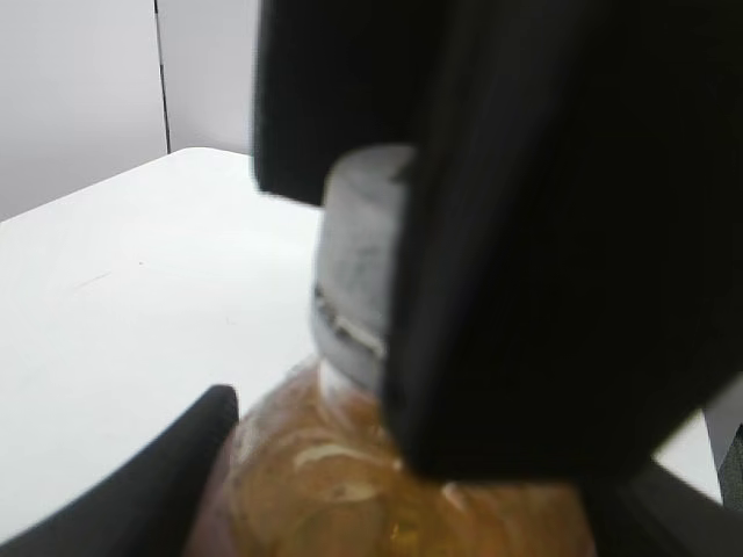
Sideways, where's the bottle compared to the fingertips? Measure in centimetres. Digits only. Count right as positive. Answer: -1.0
